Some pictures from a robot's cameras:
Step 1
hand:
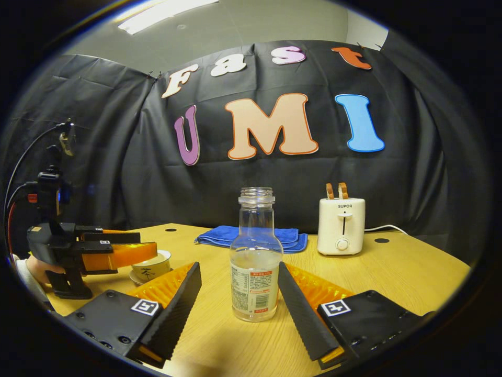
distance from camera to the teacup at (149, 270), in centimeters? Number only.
21.3
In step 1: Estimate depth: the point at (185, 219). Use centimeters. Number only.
83.7
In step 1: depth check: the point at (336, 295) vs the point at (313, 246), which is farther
point at (313, 246)
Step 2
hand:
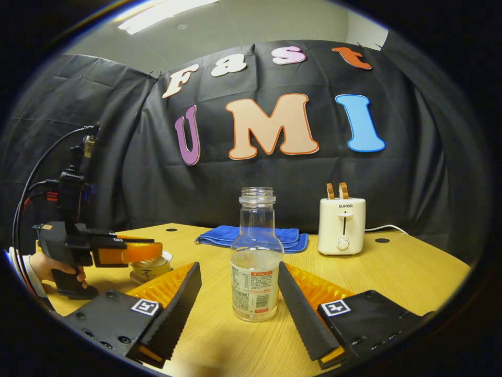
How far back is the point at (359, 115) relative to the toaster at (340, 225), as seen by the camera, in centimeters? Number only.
16.4
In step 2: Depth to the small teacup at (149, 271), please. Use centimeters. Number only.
21.3
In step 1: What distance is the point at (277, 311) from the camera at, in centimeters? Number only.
17.8
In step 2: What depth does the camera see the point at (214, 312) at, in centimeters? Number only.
17.9
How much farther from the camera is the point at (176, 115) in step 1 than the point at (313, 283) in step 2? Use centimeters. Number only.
75.4
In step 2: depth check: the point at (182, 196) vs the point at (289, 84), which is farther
point at (182, 196)
